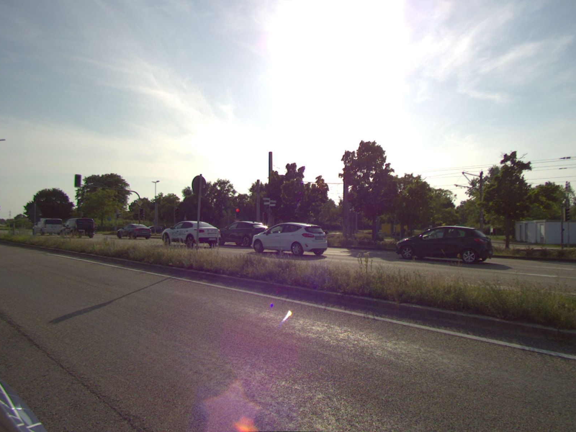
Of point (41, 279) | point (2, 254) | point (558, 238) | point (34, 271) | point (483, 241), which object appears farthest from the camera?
point (558, 238)

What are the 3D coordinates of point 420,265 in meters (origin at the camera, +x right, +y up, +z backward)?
(4.52, -1.64, -12.19)

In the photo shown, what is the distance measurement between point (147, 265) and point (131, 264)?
3.23ft

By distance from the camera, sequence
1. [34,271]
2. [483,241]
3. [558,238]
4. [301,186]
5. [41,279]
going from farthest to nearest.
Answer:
1. [558,238]
2. [301,186]
3. [483,241]
4. [34,271]
5. [41,279]

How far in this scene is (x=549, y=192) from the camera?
21.9m

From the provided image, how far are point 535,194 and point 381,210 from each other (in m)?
11.0

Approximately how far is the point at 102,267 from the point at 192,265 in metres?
3.43

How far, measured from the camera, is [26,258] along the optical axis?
13338 millimetres

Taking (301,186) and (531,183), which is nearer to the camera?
(531,183)

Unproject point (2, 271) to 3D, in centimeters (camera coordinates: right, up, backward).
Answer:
(-810, -153, -1024)

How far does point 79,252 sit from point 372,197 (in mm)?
23489

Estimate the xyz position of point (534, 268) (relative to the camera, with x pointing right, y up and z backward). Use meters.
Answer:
(8.58, -1.77, -12.48)

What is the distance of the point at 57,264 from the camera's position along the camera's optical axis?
1153 cm

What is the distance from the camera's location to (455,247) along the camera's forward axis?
14277 mm

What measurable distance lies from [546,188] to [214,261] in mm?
22660

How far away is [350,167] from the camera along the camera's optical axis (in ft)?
98.3

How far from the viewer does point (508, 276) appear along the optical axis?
9717mm

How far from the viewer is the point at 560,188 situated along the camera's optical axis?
22.1 meters

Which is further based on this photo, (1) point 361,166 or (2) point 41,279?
(1) point 361,166

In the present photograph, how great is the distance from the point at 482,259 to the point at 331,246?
5918 millimetres

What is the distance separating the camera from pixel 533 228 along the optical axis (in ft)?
148

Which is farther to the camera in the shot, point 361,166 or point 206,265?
point 361,166

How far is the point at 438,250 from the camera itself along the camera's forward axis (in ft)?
48.0
